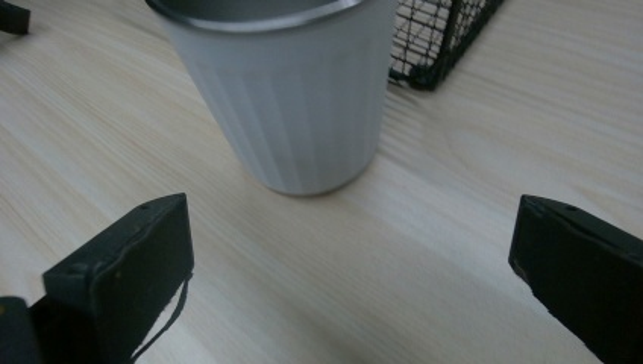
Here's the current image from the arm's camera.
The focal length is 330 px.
the mug at (288, 97) camera distance	113 mm.
point (194, 35) camera distance	97 mm.
point (360, 332) camera distance	140 mm.
point (470, 135) camera distance	187 mm.
point (530, 173) camera distance	172 mm.
point (508, 47) camera distance	220 mm.
